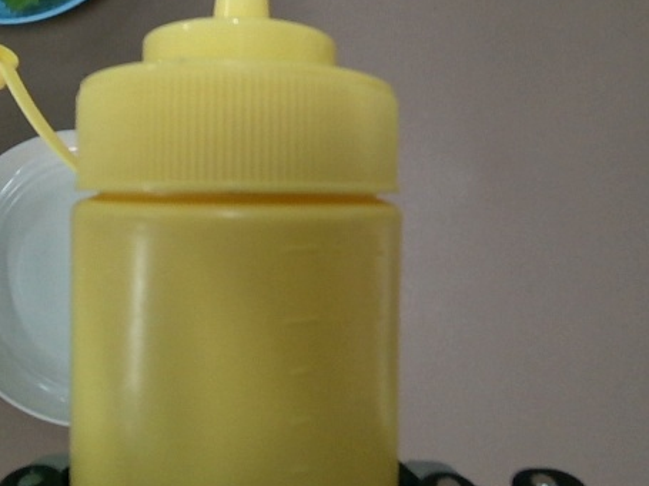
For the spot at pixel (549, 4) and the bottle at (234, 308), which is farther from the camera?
the spot at pixel (549, 4)
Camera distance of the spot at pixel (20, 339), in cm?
37.5 cm
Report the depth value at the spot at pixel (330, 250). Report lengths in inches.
3.0 in
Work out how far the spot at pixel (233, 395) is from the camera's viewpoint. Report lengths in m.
0.072 m
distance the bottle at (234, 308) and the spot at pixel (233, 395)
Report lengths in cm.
1.2 cm
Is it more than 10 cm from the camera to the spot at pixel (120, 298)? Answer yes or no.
no
